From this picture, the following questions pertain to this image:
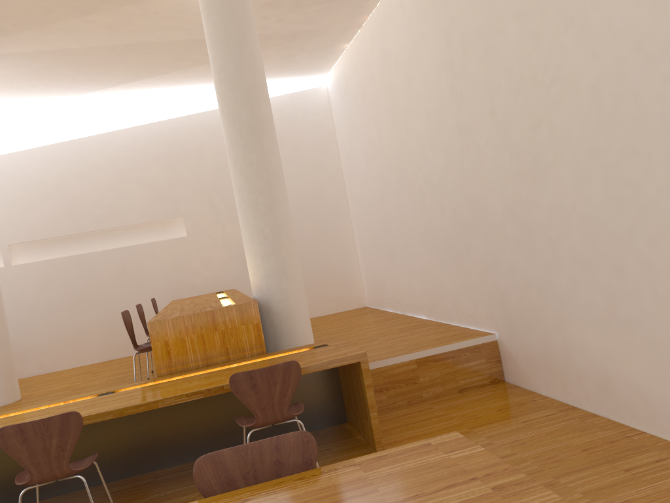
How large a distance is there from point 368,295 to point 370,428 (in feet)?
14.6

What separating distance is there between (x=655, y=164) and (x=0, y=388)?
18.2 feet

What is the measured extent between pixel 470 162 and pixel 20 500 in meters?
3.56

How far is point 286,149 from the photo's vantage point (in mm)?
7912

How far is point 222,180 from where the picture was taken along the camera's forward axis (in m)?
7.71

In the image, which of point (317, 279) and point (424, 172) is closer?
point (424, 172)

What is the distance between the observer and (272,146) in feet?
15.3

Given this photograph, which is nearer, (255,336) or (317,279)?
(255,336)

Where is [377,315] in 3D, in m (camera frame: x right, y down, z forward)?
(0.50, 0.76, 6.93)

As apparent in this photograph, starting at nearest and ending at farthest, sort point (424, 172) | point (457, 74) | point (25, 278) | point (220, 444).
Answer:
1. point (220, 444)
2. point (457, 74)
3. point (424, 172)
4. point (25, 278)

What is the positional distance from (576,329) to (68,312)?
608 cm

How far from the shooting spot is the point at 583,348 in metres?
3.47

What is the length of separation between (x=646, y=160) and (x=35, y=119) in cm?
710

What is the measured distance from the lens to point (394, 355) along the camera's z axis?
4364 mm

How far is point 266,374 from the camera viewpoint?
3.10m

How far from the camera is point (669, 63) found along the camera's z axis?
2521 mm

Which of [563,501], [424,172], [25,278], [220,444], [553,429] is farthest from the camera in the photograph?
[25,278]

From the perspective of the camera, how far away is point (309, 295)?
7.91 m

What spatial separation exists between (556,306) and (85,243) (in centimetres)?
604

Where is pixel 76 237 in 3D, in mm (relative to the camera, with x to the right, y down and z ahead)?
(-3333, -182, 7493)

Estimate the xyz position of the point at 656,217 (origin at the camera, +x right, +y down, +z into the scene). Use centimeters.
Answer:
(152, -16, 274)

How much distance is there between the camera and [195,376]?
3702 mm

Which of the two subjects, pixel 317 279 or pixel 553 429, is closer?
pixel 553 429
